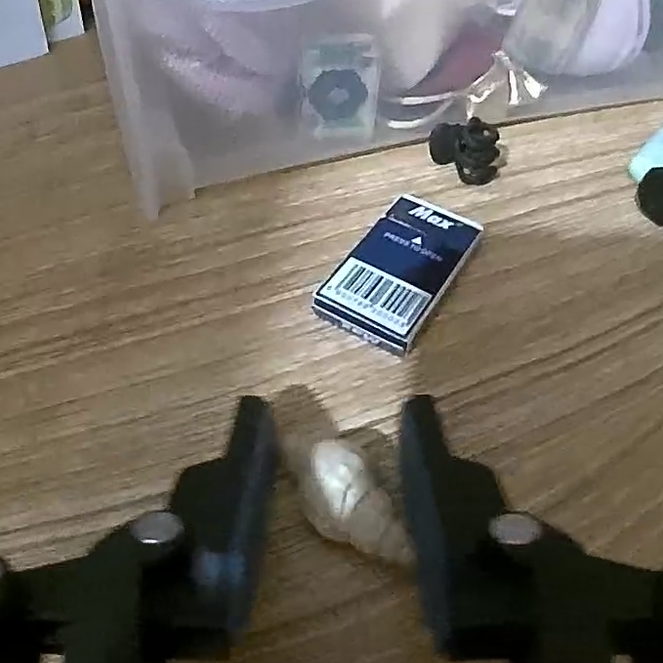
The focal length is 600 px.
Would you say the blue box or the pale shell is farther from the camera?
The blue box
The blue box less wide than 4 centimeters? (Y/N)
Y
Depth reading at the desk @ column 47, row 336?
14.5 centimeters
Say how far the blue box @ column 398, row 274 is from the pale shell @ column 352, row 497.
6.3 centimeters
